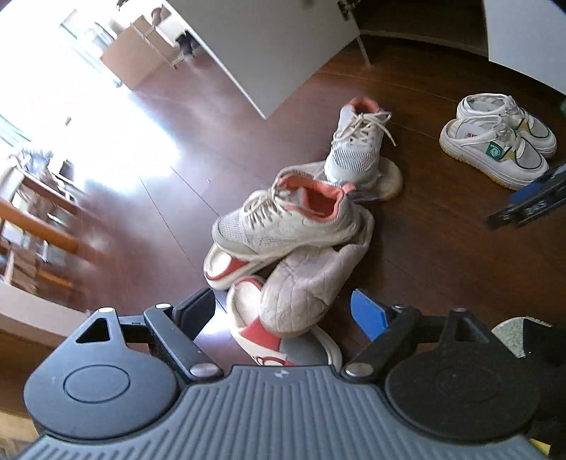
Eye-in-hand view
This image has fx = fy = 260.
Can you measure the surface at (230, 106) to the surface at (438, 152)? They're about 78.4cm apart.
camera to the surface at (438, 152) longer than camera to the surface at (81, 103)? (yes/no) no
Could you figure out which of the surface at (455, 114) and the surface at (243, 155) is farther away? I'd go with the surface at (243, 155).
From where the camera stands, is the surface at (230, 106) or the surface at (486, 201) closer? The surface at (486, 201) is closer.
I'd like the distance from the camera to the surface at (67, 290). Somewhere near 107.6cm.
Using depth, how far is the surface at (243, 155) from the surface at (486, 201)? Roughly 63.5cm.
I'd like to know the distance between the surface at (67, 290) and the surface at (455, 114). About 181.5cm apart.
